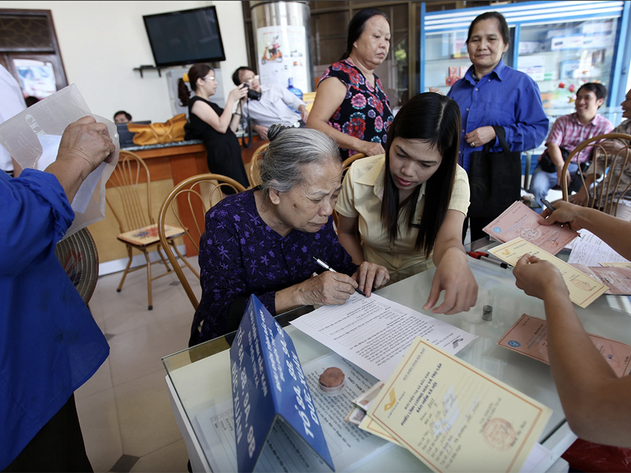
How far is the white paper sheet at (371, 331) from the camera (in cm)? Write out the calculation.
Opposite edges: (290, 322), (474, 338)
Real size across the view ≈ 39.3 cm
Size in the image = sqrt((474 - 290)^2 + (338 - 322)^2) = 185 px
Focal length ≈ 380 px
Depth = focal length * real size / size in the image = 380 * 39.3 / 185 = 80.7 cm
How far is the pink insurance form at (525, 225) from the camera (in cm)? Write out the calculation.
Opposite edges: (483, 228), (578, 235)
Real size across the view ≈ 31.1 cm
Size in the image = sqrt((578 - 483)^2 + (235 - 228)^2) = 95 px
Depth = focal length * real size / size in the image = 380 * 31.1 / 95 = 124.4 cm
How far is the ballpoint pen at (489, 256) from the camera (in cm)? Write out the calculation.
Opposite edges: (473, 251), (501, 260)
Real size across the view ≈ 9.5 cm
Size in the image = sqrt((501 - 473)^2 + (260 - 251)^2) = 29 px
Depth = focal length * real size / size in the image = 380 * 9.5 / 29 = 124.5 cm
